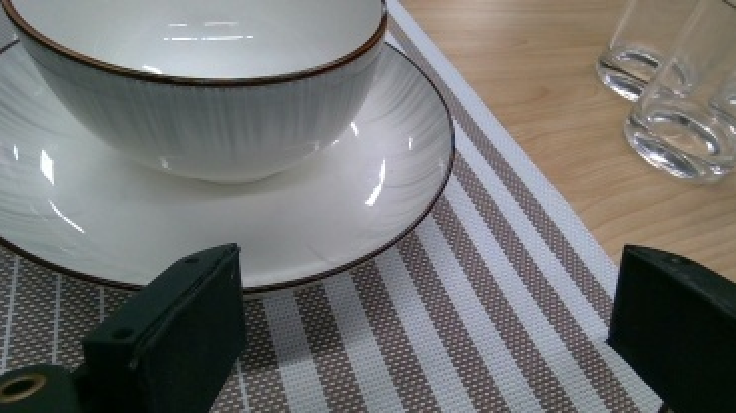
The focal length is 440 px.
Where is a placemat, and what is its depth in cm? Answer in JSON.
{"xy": [428, 367], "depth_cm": 14.9}
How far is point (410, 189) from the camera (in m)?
0.177
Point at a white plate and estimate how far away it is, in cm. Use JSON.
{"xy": [97, 215], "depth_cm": 16.3}
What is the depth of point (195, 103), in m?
0.110
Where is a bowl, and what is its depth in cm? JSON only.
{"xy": [219, 85], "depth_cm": 10.8}
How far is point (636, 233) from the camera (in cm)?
21.0
